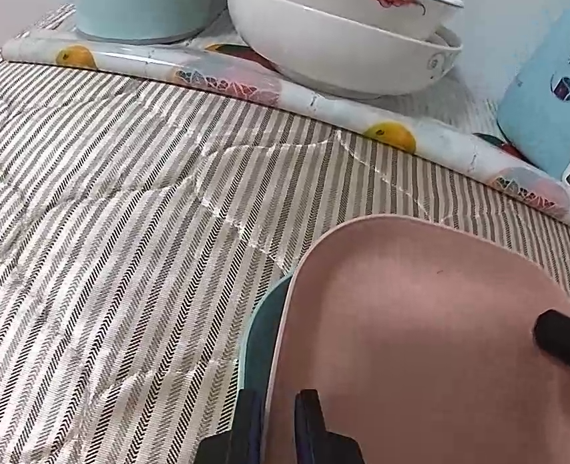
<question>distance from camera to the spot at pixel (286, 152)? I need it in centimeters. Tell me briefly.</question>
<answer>The range from the camera to the spot at pixel (286, 152) is 26.3 centimeters.</answer>
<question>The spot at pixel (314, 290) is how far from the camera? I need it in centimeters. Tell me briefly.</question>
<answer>The distance between the lens and the spot at pixel (314, 290) is 15.6 centimeters.</answer>
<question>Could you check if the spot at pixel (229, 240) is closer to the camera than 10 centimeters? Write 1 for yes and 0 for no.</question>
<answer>0</answer>
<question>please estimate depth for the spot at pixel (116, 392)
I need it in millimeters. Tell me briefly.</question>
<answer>The spot at pixel (116, 392) sits 150 millimeters from the camera.</answer>
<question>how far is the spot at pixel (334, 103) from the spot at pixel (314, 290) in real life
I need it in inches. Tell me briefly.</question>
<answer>distance from the spot at pixel (314, 290) to the spot at pixel (334, 103) is roughly 6.6 inches</answer>
